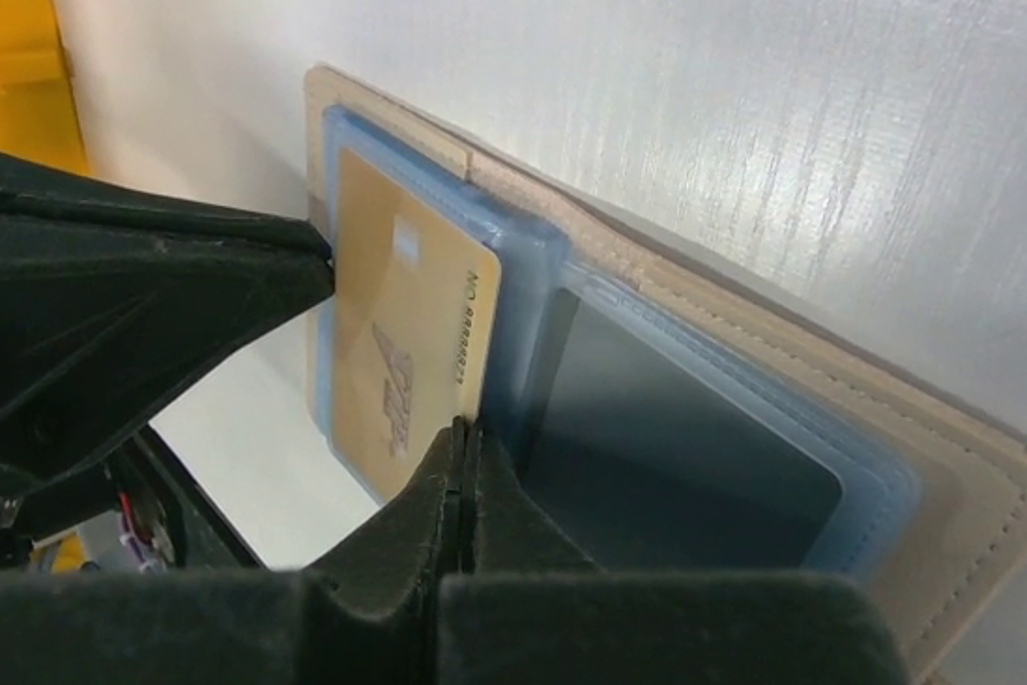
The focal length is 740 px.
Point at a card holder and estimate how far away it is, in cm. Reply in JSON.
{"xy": [938, 554], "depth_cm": 9.4}
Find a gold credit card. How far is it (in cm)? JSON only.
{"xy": [418, 283], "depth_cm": 14.6}
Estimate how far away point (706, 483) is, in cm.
11.3
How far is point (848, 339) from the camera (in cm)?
9.5
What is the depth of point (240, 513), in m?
0.332
